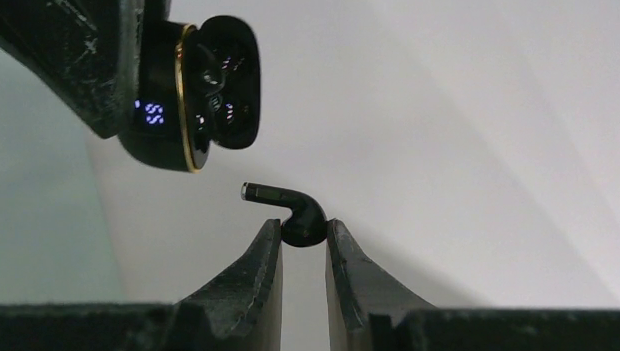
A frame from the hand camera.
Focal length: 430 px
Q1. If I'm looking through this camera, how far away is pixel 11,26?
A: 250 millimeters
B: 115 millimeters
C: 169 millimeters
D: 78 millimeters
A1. B

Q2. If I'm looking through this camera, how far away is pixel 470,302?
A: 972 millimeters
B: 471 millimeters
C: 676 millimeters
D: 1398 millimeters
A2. C

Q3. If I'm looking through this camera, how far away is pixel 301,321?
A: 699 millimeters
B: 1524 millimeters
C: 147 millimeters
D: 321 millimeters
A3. A

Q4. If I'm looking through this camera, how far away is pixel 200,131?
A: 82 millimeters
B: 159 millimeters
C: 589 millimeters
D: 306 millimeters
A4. B

